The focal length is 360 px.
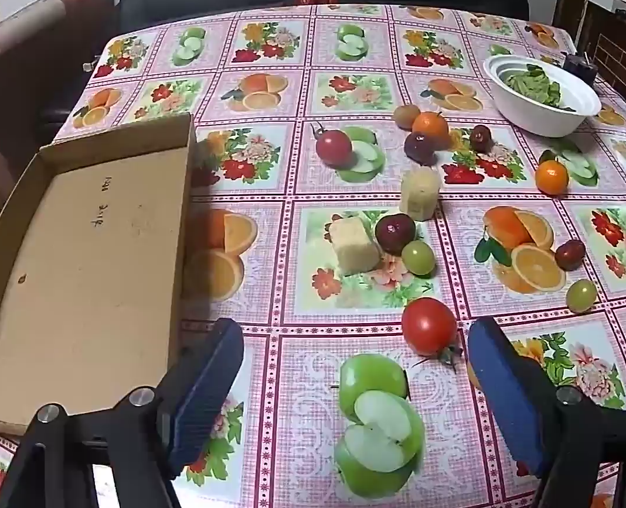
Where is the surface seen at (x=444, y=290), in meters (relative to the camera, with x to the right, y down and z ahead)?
(0.089, 0.026, 0.235)

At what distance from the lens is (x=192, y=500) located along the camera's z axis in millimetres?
157

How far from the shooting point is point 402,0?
1156 millimetres

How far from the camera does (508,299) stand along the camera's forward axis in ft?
0.734

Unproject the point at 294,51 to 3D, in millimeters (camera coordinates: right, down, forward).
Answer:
(-32, -282, 451)

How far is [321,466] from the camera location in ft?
0.558

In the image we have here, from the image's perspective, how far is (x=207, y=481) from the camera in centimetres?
16.5

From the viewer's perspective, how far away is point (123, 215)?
0.291 metres

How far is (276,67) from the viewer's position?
17.30 inches

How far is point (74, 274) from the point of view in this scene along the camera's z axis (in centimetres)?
25.2

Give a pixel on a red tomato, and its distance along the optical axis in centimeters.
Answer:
(430, 326), 19.1 centimeters

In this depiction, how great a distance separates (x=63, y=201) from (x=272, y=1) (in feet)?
4.268

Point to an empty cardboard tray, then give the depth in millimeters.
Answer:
[80, 265], 258 millimeters

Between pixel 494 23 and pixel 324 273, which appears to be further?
pixel 494 23

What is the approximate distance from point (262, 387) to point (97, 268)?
0.546 ft

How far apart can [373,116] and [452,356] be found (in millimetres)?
268

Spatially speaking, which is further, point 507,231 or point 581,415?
point 507,231

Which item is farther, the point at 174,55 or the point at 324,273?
the point at 174,55

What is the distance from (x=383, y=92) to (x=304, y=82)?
0.328 ft
